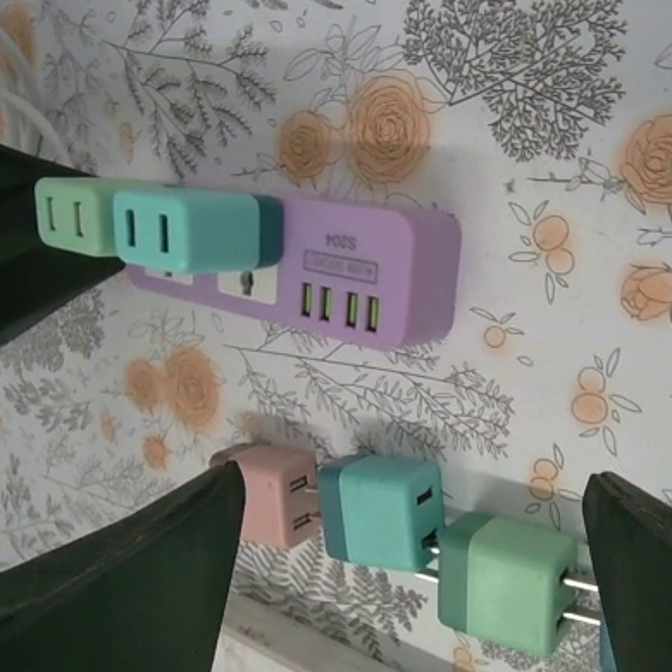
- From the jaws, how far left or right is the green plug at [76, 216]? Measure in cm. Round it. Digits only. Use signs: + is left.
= 12
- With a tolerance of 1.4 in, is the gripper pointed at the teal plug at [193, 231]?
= no
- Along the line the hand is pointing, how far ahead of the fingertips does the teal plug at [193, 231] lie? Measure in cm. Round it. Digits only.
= 10
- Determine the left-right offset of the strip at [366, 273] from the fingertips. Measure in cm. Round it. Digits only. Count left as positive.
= 2
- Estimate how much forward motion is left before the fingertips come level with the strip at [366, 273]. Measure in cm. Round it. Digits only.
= 10
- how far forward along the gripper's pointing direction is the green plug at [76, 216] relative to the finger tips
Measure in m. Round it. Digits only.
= 0.12
